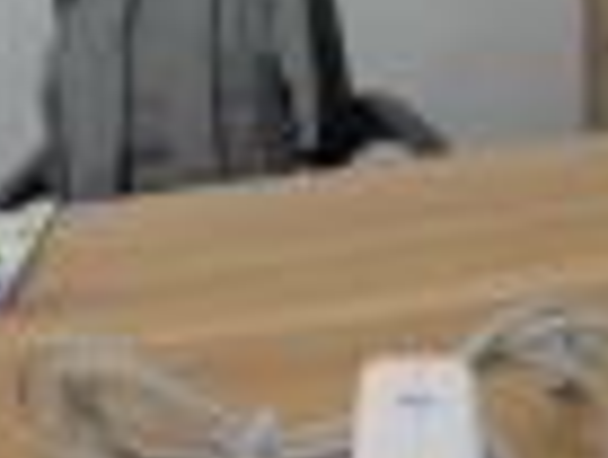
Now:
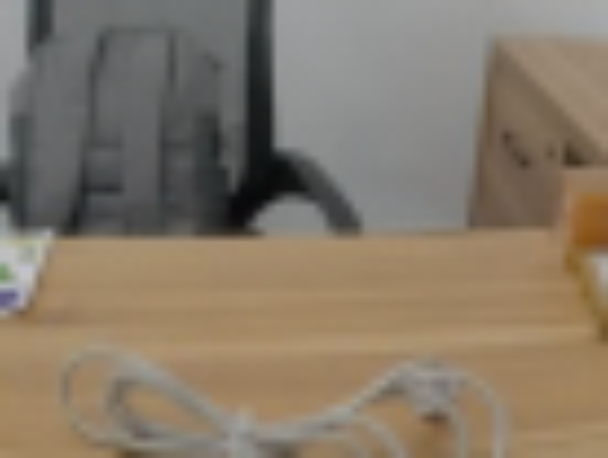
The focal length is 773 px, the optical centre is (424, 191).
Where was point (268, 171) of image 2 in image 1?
[348, 117]
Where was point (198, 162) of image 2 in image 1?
[259, 115]
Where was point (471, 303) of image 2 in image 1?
[602, 223]
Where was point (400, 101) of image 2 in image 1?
[494, 33]
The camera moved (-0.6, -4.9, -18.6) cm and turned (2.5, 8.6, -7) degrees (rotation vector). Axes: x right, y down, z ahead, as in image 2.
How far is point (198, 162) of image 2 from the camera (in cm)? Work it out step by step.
In image 1: (259, 115)
Lens distortion: too large to triangulate
Depth ≈ 110.4 cm
